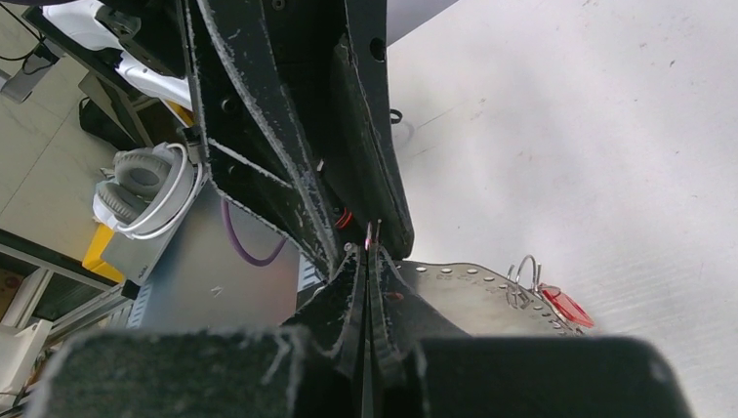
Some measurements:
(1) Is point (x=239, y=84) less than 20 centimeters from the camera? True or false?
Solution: True.
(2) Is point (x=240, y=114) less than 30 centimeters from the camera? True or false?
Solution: True.
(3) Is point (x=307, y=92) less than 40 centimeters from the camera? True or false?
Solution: True.
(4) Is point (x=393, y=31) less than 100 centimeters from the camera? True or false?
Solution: True.
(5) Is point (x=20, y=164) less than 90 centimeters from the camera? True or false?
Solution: False.
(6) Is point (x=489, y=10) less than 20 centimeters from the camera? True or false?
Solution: False.
